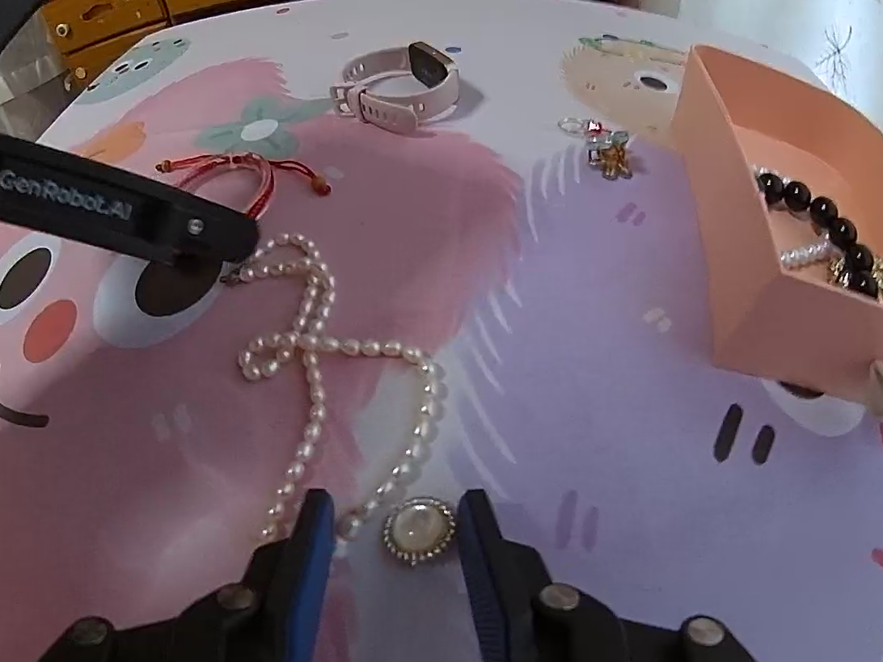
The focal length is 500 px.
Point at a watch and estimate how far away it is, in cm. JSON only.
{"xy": [399, 114], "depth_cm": 20.8}
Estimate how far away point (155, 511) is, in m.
0.140
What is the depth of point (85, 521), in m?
0.140
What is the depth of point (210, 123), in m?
0.249
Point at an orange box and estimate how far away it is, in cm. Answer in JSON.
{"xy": [790, 326], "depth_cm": 11.4}
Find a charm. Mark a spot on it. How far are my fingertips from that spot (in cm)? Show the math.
Where the fingertips would meet: pixel (399, 510), depth ≈ 12.9 cm
Charm: pixel (417, 530), depth ≈ 13.0 cm
Forward = object depth - fingertip depth = 13.0 - 12.9 = 0.1 cm
Right of the fingertips ≈ 0.5 cm
Down from the fingertips ≈ 0.6 cm
Distance = √(forward² + right² + down²) = √(0.1² + 0.5² + 0.6²) = 0.8 cm
